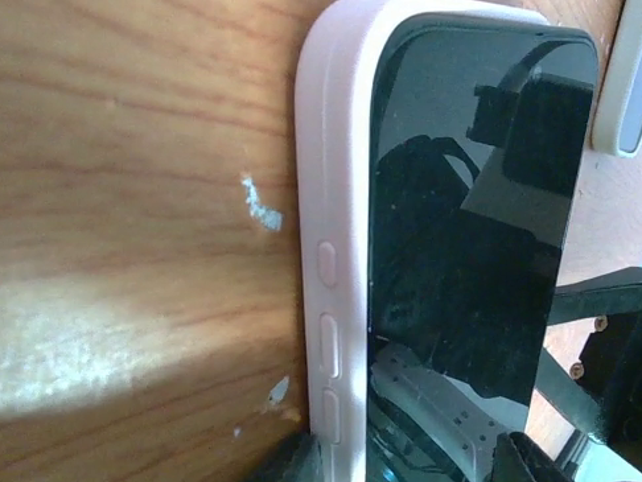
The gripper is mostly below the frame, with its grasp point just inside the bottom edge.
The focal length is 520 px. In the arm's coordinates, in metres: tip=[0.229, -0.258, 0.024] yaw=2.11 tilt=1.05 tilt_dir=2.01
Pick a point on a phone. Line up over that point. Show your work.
Phone: pixel (444, 106)
Where the gripper would land: (396, 460)
Gap right in the image: about 0.016 m
Gap up in the image: about 0.060 m
Image right, in the arm's axes = (cos(yaw), sin(yaw)) = (cos(2.11), sin(2.11)) = (-0.513, 0.858)
Image up, in the arm's axes = (-sin(yaw), cos(yaw)) = (-0.858, -0.513)
Move = gap right * image right + gap up * image up = 0.016 * (-0.513, 0.858) + 0.060 * (-0.858, -0.513) = (-0.060, -0.017) m
Target = tip + move = (0.229, -0.258) + (-0.060, -0.017) = (0.169, -0.275) m
Distance to move = sqrt((-0.060)^2 + (-0.017)^2) = 0.062 m
Lined up before the move (within 0.02 m)? 0.062 >= 0.02, so no
